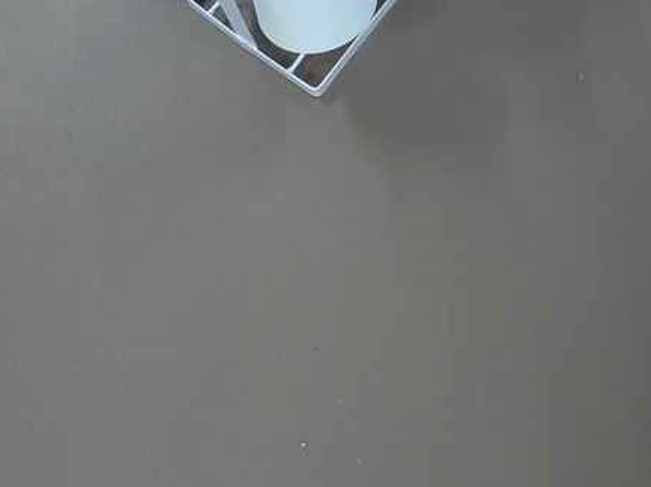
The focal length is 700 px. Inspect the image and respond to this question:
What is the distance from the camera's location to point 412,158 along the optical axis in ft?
1.603

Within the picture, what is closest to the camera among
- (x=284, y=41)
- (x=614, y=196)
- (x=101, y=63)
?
(x=284, y=41)

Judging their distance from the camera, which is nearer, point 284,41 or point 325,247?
point 284,41

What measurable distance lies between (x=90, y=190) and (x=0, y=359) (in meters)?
0.133

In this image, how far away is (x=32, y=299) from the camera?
1.643 feet

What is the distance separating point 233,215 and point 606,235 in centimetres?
25.5

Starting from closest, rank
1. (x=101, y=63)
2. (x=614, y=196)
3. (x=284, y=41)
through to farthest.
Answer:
(x=284, y=41) → (x=614, y=196) → (x=101, y=63)

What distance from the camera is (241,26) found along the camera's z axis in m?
0.481

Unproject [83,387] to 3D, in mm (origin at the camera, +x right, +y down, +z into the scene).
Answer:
(-166, 98, 487)

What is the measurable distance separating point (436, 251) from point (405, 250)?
0.070ft

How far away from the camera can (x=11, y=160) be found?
20.45 inches

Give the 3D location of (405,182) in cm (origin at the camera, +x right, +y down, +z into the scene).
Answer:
(5.6, -4.3, 48.6)

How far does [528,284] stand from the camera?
467mm

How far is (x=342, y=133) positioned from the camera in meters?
0.496

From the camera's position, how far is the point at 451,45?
1.635ft

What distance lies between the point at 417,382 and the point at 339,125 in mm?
186

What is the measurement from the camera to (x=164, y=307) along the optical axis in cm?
49.0

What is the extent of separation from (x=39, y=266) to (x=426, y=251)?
27.4 centimetres

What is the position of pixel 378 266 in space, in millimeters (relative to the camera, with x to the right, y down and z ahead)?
(36, 16, 479)

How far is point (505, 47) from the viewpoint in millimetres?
494

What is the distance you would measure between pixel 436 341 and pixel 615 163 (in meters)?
0.173

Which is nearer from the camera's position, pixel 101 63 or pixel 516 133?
pixel 516 133
